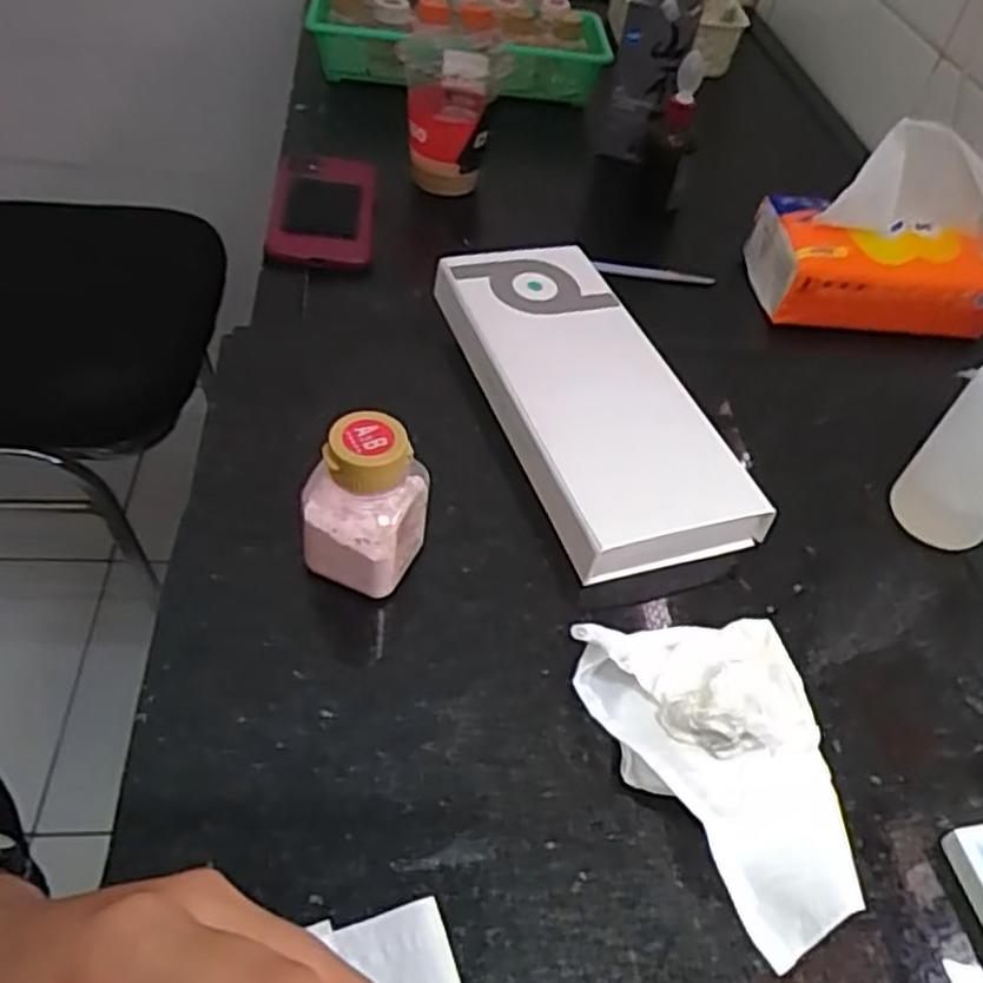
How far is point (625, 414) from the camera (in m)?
0.415
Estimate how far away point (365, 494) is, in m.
0.317
